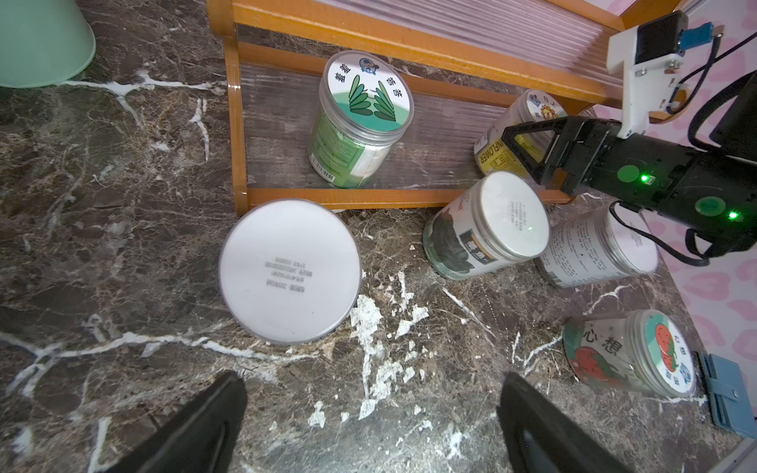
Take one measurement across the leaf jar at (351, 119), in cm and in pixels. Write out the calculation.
Actual size ≈ 7.4 cm
Endpoints: (319, 113), (406, 129)
Size in the image = sqrt((406 - 319)^2 + (129 - 113)^2) = 88 px
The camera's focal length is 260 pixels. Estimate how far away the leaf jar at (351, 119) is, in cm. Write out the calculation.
Distance from the camera = focal length * actual size / size in the image = 260 * 7.4 / 88 = 21.9 cm
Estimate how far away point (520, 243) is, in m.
0.236
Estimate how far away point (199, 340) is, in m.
0.213
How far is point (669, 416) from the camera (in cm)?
38.4
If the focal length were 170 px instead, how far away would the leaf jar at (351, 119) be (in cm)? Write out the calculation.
Distance from the camera = focal length * actual size / size in the image = 170 * 7.4 / 88 = 14.3 cm
